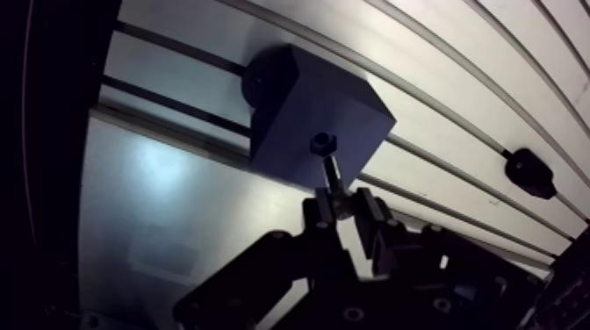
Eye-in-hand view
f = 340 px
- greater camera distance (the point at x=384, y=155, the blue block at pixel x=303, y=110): The point at x=384, y=155.
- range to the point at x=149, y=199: 316mm.
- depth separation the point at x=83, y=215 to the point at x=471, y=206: 50mm.
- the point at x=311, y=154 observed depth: 226mm.
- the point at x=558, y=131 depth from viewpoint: 311mm.
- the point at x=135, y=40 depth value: 235mm.
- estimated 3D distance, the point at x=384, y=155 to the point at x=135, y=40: 247mm.
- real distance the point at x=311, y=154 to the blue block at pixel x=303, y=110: 34mm.
